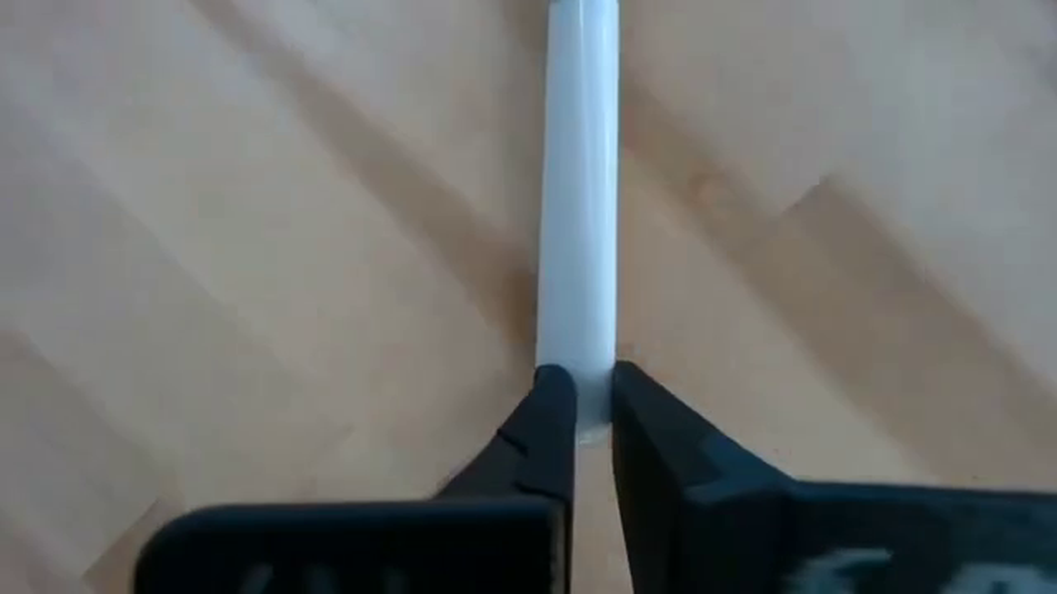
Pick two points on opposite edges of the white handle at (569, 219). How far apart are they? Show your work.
Actual size ≈ 1.3 cm
Endpoints: (542, 219), (616, 220)
Size in the image = sqrt((616 - 542)^2 + (220 - 219)^2) = 74 px
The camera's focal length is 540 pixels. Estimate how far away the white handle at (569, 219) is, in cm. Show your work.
Depth = focal length * actual size / size in the image = 540 * 1.3 / 74 = 9.5 cm
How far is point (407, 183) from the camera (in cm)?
10.2
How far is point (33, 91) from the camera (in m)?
0.10
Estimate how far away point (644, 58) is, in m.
0.09
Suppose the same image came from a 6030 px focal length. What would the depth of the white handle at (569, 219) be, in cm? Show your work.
Depth = focal length * actual size / size in the image = 6030 * 1.3 / 74 = 105.9 cm
